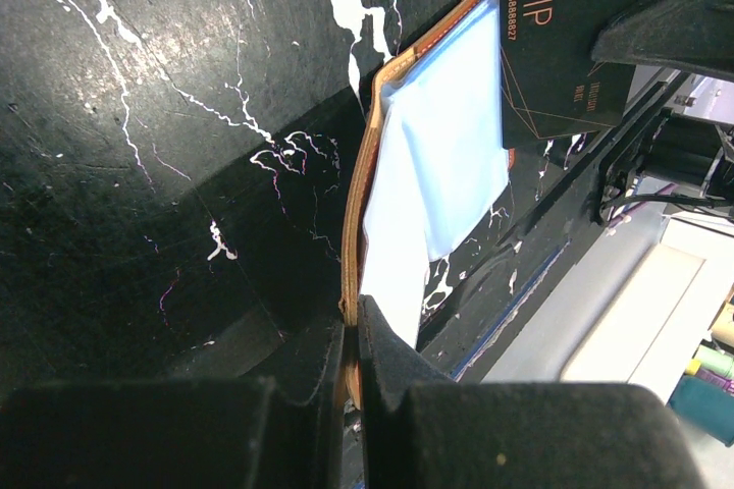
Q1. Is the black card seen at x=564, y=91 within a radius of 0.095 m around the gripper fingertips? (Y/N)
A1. N.

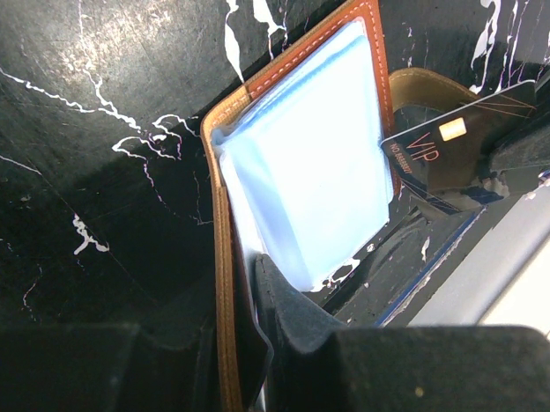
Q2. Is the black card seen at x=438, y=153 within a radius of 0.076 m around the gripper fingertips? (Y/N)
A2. N.

